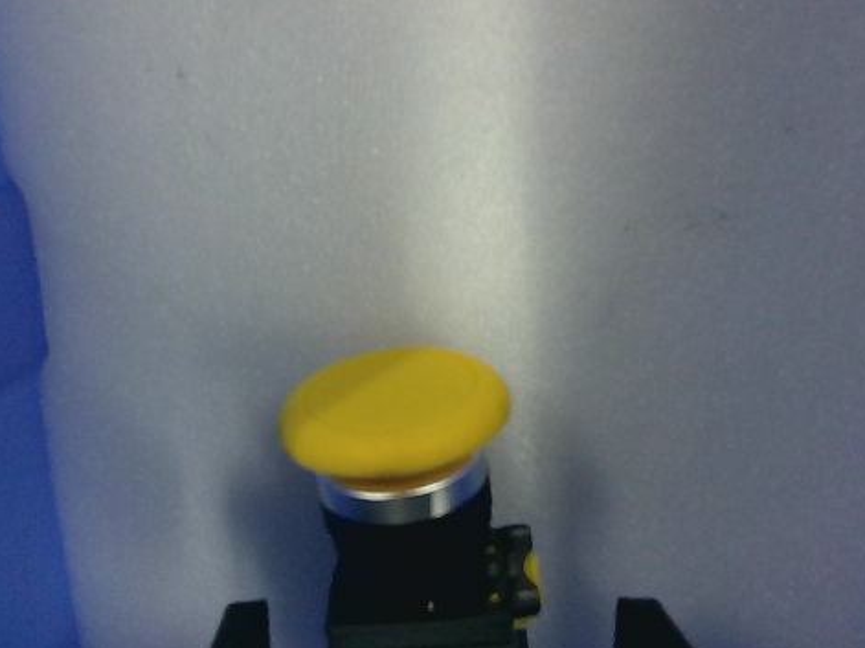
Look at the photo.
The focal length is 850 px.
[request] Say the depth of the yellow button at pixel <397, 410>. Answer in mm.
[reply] 155 millimetres
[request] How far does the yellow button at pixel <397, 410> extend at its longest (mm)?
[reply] 44 millimetres
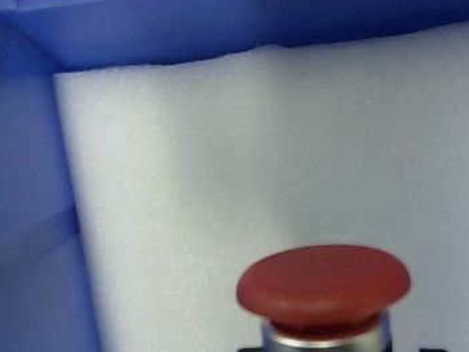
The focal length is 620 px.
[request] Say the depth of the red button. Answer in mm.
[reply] 140 millimetres
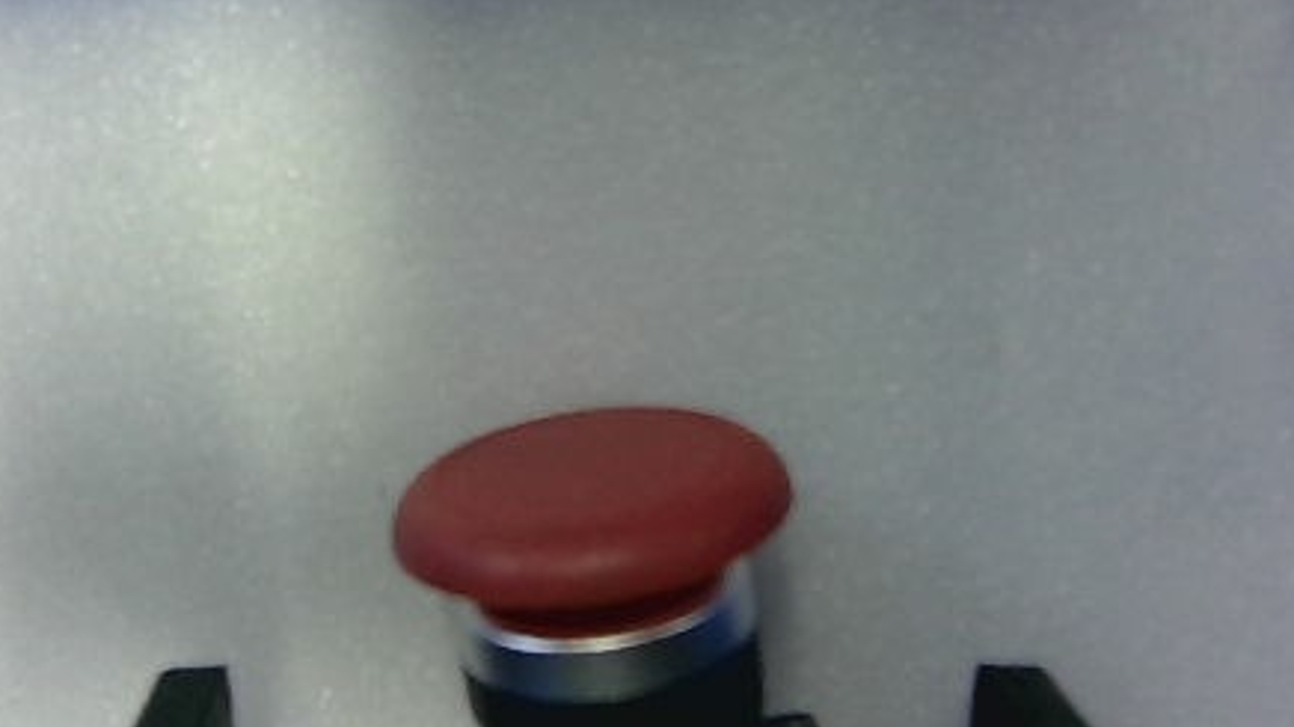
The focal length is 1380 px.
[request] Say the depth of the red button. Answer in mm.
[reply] 122 millimetres
